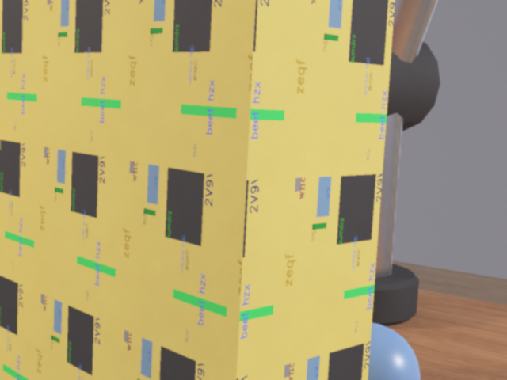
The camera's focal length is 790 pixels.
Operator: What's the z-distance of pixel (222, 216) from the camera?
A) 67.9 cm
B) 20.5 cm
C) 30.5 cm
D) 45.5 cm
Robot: B
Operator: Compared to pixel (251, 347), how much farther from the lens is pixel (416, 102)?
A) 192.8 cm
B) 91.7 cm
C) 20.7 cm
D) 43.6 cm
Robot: D
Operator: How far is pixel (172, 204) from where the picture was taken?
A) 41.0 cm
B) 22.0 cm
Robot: B
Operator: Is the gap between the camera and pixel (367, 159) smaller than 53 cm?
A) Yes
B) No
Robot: A
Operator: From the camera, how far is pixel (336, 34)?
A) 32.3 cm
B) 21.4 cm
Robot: B
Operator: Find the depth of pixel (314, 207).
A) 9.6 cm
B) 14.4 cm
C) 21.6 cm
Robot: C
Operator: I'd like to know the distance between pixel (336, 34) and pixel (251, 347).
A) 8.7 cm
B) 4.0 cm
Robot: A
